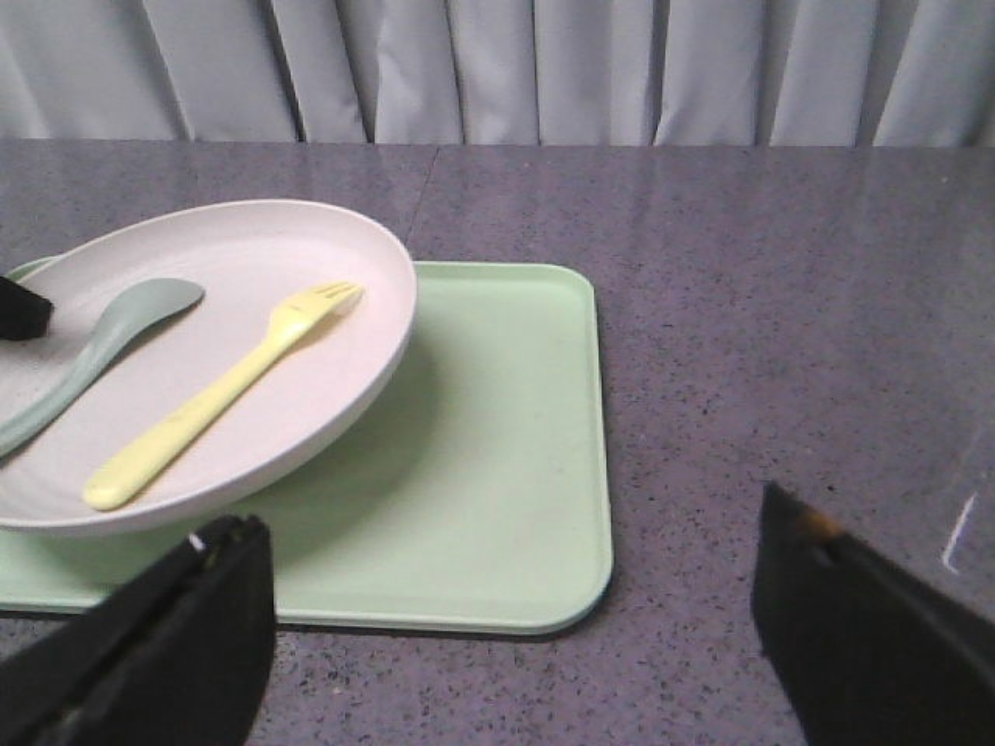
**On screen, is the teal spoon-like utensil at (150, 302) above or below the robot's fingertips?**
above

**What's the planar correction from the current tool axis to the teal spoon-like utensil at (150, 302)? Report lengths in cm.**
20.3 left and 5.6 down

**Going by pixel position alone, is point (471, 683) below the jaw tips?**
yes

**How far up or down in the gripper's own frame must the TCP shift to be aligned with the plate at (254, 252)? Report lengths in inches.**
1.4 down

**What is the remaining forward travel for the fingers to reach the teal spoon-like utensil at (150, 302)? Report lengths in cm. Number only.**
32.6

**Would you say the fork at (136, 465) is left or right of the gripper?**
left

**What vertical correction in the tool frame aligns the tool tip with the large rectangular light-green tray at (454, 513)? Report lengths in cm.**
11.5 down

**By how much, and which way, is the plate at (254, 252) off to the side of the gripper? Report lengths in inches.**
6.0 left

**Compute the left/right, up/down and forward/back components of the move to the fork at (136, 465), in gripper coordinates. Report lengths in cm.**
16.5 left, 9.8 down and 20.9 forward

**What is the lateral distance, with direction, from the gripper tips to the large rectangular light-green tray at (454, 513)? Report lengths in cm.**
2.1 left

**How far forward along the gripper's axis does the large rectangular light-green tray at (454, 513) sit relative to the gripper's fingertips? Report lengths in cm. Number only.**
19.6

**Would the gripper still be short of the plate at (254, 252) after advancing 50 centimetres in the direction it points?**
no

